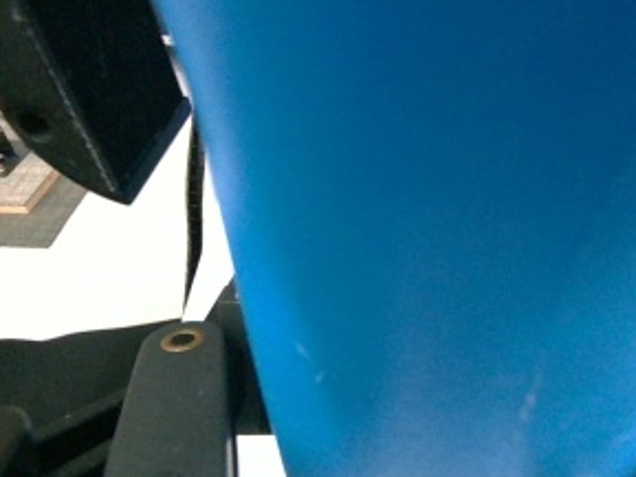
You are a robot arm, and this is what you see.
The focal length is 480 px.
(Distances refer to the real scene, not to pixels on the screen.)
**Question:** Checking: how far is pixel (553, 471) from pixel (12, 194)? Roughly is fine.
**Answer:** 166 cm

**Question:** Tell me the distance between pixel (346, 385) and pixel (329, 460). Roughly is fine.
**Answer:** 2 cm

**Question:** Pixel (329, 460) is how far from the camera? Roughly is fine.
**Answer:** 7 cm

**Question:** Relative to the camera, is pixel (49, 361) farther off than pixel (346, 385)?
**Answer:** yep

**Question:** What depth does the camera see pixel (553, 471) at? Roughly is fine.
**Answer:** 6 cm

**Question:** Measure the straight-line distance from pixel (454, 352) to pixel (467, 60). Roughly is fine.
**Answer:** 3 cm

